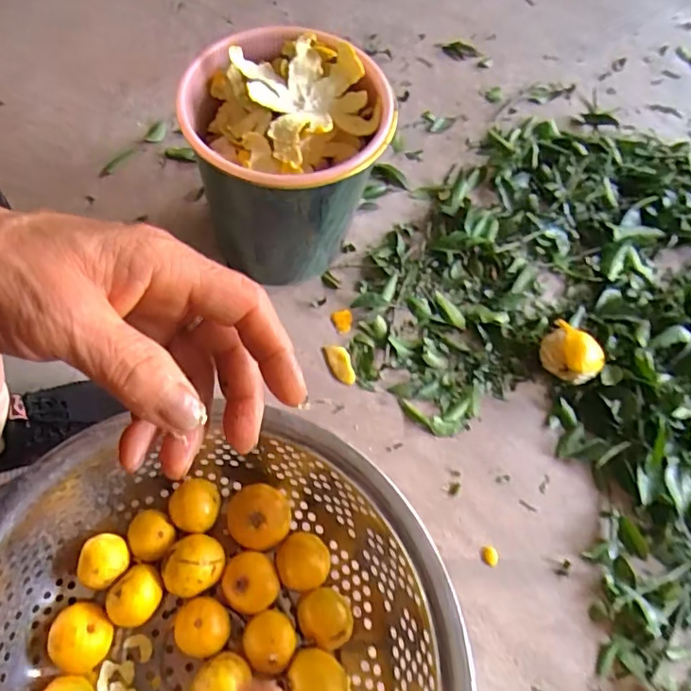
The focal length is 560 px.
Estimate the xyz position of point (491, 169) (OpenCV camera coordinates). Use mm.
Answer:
(221, -273, 864)

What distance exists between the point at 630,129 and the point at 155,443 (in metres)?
0.885

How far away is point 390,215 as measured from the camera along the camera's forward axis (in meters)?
0.807

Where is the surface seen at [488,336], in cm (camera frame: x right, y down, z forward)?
(18.0, -1.4, 74.0)

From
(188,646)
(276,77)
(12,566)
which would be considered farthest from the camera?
(276,77)

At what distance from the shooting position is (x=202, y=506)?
1.838 feet

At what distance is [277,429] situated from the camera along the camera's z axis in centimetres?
52.8

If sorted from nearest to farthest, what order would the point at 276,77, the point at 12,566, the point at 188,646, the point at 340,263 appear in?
the point at 12,566 < the point at 188,646 < the point at 276,77 < the point at 340,263

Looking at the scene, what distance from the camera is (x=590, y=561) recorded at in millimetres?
649

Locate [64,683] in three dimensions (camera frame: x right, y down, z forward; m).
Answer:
(-0.251, 0.299, 0.494)

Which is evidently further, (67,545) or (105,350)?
(67,545)

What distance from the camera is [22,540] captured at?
0.475 metres

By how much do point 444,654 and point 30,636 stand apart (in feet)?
1.236

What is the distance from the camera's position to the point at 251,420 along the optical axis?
23.2cm

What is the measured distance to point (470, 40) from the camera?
97.2 cm

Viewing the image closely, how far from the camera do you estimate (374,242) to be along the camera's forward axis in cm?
78.1

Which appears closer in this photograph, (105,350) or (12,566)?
(105,350)

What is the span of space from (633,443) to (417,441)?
0.252m

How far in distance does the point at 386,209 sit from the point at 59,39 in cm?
61.2

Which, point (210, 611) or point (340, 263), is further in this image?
point (340, 263)

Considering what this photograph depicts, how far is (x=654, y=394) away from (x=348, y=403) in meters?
0.368

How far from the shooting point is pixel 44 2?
876 millimetres

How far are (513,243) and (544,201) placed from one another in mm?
98
